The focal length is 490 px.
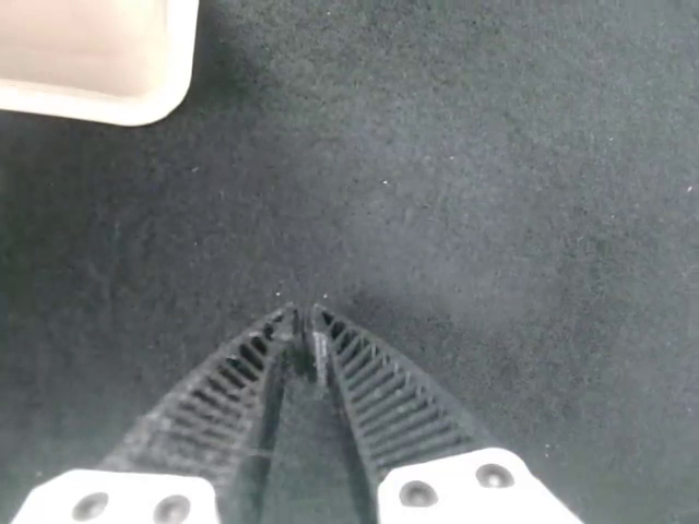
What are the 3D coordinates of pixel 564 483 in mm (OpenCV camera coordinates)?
(73, 75, 165)

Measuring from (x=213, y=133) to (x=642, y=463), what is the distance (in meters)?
0.183

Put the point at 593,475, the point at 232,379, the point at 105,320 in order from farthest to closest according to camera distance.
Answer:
the point at 593,475
the point at 105,320
the point at 232,379

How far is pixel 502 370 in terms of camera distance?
16.6 centimetres

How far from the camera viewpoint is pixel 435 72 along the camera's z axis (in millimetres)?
175

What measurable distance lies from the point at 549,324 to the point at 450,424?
94mm

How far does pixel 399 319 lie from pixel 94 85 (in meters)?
0.115

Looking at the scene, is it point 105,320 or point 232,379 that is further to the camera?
point 105,320

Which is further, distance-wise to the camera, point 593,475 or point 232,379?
point 593,475

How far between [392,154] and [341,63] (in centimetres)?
3.6

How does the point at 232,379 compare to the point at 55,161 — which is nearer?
the point at 232,379

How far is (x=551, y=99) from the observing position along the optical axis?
18.2 cm

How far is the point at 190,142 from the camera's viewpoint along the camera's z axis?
0.158m

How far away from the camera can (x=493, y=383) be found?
0.542ft

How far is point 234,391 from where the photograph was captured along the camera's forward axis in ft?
0.321

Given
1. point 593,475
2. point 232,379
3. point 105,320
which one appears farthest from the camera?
point 593,475

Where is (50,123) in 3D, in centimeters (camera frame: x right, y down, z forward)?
(-8.9, -4.0, 15.1)

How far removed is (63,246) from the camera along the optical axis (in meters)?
0.147

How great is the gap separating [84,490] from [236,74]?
0.129 metres

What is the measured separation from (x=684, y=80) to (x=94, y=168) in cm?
21.7

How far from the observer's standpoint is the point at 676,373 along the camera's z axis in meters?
0.177

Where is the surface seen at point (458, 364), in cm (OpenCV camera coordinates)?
(3.8, 3.6, 16.4)

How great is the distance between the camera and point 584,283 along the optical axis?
0.175 meters
